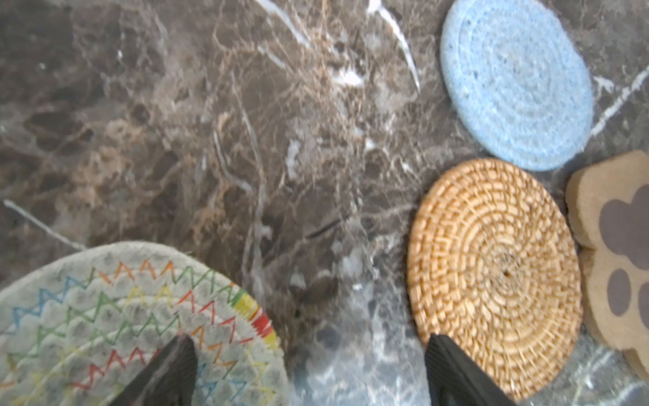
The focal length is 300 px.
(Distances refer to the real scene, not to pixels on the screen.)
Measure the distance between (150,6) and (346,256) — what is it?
123 mm

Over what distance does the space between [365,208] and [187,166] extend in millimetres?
75

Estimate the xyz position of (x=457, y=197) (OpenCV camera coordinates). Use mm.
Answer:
(63, -3, 145)

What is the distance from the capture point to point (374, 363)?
127 millimetres

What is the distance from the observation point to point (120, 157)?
103mm

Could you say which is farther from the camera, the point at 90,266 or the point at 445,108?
the point at 445,108

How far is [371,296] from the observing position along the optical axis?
5.11 inches

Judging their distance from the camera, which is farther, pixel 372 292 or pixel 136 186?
pixel 372 292

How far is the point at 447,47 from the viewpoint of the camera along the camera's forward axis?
15.4 centimetres

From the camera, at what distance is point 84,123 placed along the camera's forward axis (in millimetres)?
100

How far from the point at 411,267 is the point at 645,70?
0.248 m

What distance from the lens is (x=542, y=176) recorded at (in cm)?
17.6

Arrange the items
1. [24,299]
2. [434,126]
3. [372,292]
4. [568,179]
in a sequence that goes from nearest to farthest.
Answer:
[24,299], [372,292], [434,126], [568,179]

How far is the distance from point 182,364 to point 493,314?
134mm

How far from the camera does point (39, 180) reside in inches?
3.70

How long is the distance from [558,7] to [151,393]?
288 millimetres

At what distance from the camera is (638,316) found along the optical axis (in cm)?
17.8

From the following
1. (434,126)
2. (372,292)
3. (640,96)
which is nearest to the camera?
(372,292)

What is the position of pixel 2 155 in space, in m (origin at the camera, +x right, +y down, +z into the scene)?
(-0.105, -0.015, 0.091)

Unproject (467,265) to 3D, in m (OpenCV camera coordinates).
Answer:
(0.066, 0.027, 0.143)

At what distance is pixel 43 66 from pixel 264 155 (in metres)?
0.081

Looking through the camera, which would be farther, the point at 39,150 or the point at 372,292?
the point at 372,292

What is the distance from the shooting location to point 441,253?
0.138 m
